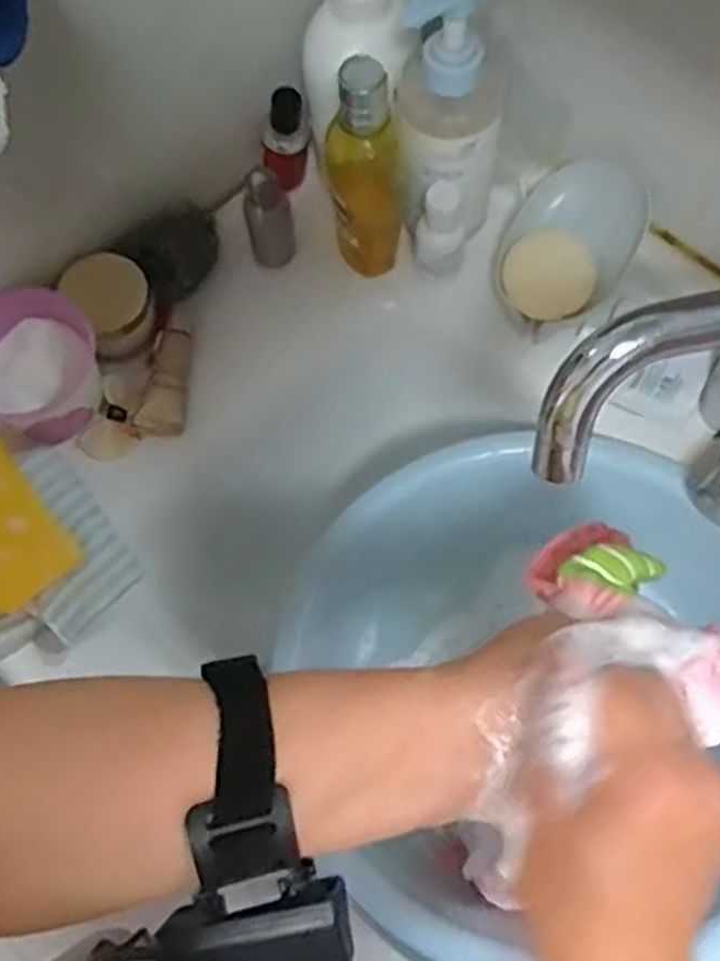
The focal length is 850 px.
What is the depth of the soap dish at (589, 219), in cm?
56.6
